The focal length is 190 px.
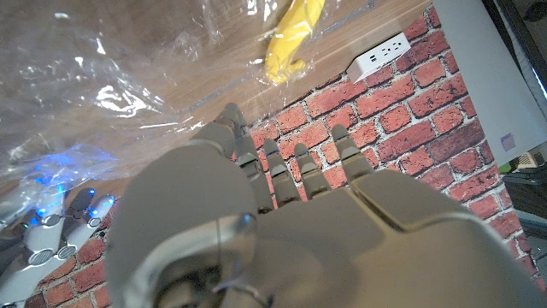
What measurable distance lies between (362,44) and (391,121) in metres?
0.246

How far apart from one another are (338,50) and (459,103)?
18.42 inches

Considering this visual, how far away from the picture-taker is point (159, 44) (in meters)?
0.177

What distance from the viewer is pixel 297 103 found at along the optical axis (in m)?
0.586

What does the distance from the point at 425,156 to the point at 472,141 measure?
0.487 ft

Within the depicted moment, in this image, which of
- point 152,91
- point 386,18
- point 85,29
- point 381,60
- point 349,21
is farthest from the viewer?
point 381,60

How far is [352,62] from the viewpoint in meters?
0.525

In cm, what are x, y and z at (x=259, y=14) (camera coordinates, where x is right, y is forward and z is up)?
(-1.1, 20.5, 14.3)

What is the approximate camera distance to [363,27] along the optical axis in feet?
1.203

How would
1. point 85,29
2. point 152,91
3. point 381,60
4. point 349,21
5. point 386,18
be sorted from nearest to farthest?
point 85,29 → point 152,91 → point 349,21 → point 386,18 → point 381,60

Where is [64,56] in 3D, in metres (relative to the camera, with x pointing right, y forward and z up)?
(-0.158, 0.146, 0.072)

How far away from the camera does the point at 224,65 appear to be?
0.255 meters

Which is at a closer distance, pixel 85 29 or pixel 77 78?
pixel 85 29

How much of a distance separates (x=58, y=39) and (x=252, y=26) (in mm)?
165

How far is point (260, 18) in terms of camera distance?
0.210 m

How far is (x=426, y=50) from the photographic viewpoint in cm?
58.0

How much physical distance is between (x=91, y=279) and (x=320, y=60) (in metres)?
0.892

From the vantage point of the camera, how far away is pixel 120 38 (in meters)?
0.155

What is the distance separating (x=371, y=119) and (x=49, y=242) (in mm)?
676

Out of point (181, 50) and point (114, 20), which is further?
point (181, 50)

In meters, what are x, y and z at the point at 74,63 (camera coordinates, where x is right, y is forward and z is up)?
(-0.157, 0.154, 0.071)

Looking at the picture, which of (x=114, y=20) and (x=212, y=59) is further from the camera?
(x=212, y=59)

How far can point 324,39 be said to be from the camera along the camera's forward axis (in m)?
0.330
